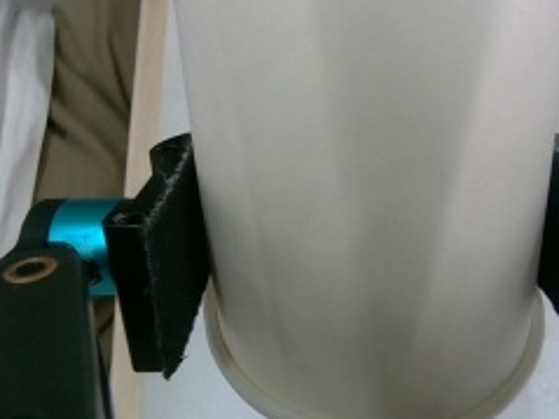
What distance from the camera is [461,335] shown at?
0.268 ft

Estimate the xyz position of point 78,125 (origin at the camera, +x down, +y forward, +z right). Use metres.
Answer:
(-0.047, 0.293, -0.111)

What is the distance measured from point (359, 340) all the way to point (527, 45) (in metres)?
0.050

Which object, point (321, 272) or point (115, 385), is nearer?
point (321, 272)

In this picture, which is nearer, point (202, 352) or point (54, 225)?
point (54, 225)

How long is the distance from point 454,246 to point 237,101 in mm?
38

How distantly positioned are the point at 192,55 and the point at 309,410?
0.206 ft

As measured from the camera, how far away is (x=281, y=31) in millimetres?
64

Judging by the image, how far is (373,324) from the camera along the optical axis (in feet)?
0.260

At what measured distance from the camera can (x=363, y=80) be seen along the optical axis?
6.4 centimetres

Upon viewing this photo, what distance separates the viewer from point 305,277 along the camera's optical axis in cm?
7.9

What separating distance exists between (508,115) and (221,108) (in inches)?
1.63

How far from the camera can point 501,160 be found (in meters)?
0.072

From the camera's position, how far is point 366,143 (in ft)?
0.222

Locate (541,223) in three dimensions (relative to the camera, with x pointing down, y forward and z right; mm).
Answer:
(3, 86, 47)

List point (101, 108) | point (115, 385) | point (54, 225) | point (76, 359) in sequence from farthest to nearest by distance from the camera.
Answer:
1. point (101, 108)
2. point (115, 385)
3. point (54, 225)
4. point (76, 359)

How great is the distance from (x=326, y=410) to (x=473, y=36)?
2.56 inches

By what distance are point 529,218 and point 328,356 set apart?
0.132 ft

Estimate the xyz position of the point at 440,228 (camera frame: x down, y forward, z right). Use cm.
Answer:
(0.3, 7.3, 2.4)

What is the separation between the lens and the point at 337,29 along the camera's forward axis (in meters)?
0.062

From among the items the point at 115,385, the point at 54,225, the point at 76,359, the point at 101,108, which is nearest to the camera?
the point at 76,359

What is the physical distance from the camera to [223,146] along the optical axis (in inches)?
3.08
